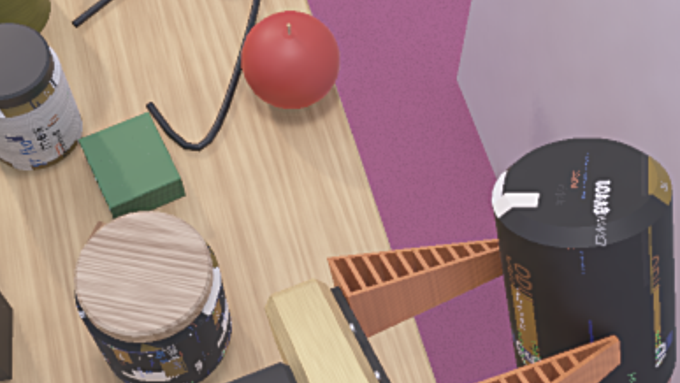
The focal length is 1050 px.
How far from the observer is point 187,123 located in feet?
2.66

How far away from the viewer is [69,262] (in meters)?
0.76

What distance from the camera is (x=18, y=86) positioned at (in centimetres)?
70.8

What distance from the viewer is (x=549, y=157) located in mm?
469
